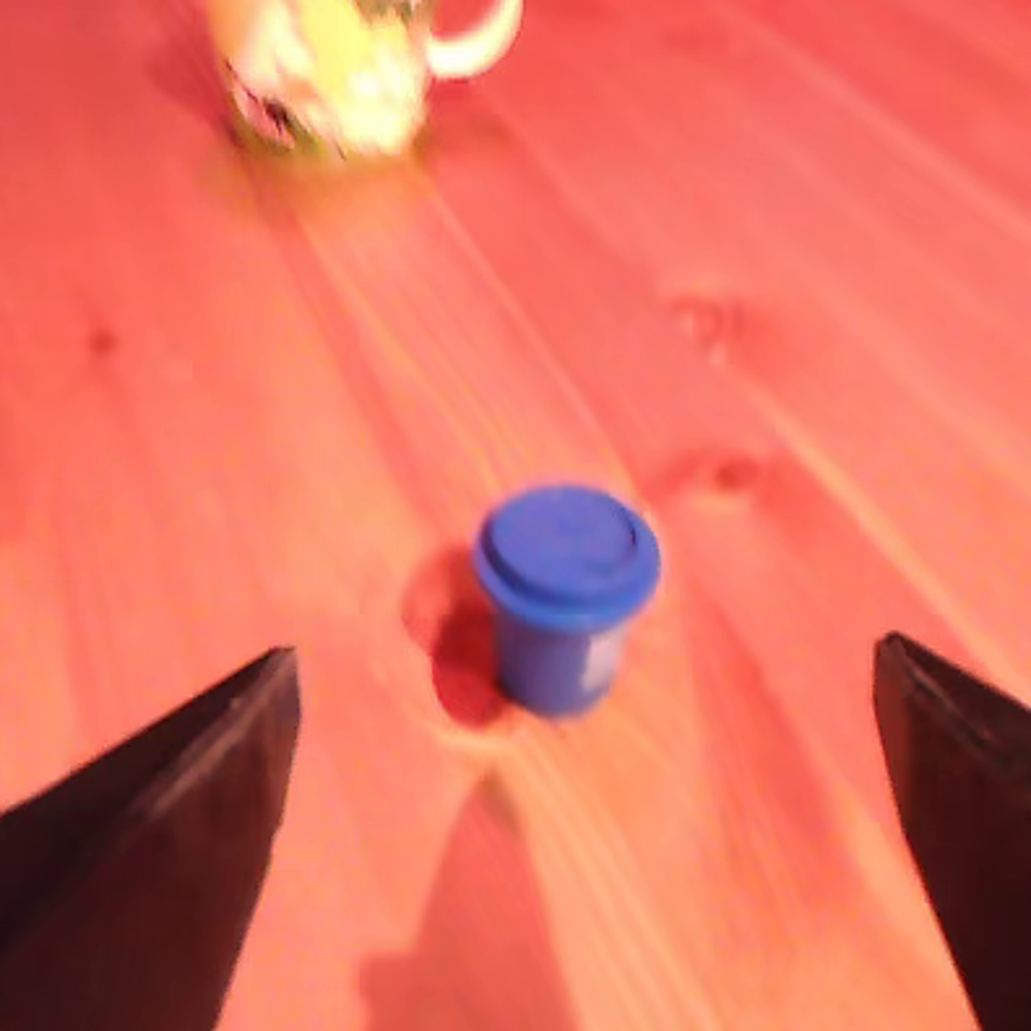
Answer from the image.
the capsule @ x=566, y=594, width
(in centimetres) Roughly is fine.
Answer:
Roughly 3 cm.
If I'm looking through this camera, how far away is the capsule @ x=566, y=594 in centimetres? Roughly is fine.
Answer:
Roughly 21 cm.
The capsule @ x=566, y=594, length end to end in centimetres? Roughly is fine.
Answer:
Roughly 5 cm.
